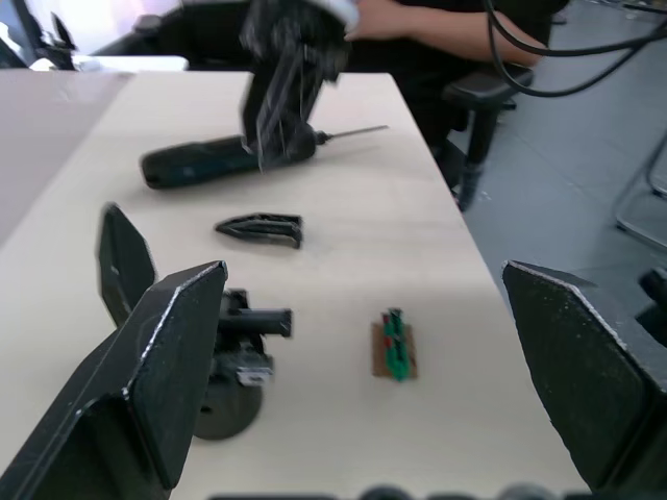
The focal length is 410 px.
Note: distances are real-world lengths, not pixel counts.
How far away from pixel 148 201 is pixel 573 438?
14.61 inches

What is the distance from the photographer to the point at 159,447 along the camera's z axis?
64mm

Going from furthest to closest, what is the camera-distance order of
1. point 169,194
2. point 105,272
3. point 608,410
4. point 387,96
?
point 387,96
point 169,194
point 105,272
point 608,410

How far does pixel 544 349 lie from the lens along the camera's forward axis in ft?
0.27

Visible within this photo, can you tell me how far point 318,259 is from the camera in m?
0.33

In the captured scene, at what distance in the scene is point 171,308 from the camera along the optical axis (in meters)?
0.07

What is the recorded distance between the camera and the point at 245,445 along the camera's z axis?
0.22 m

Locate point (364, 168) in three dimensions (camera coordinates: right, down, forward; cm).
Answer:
(3.3, -8.3, 43.1)

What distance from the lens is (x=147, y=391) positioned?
0.06 metres

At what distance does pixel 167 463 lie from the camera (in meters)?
0.07

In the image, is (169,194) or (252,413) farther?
(169,194)

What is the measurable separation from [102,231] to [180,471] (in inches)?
4.65

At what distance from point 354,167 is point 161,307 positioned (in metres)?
0.38

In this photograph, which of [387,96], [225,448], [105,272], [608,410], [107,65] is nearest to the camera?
[608,410]

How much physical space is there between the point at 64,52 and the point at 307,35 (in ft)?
3.22

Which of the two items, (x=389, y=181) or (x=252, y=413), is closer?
(x=252, y=413)

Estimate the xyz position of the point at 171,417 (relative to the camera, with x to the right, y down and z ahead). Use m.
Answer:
(-0.027, 0.028, 0.068)

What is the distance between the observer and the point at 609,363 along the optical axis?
0.07 metres

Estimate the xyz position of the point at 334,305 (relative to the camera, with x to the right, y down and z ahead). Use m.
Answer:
(0.001, 0.042, 0.293)

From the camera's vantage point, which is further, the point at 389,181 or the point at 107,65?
the point at 107,65

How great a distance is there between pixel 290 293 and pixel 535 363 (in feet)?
0.74

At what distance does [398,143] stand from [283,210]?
0.585 ft

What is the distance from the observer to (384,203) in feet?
1.26
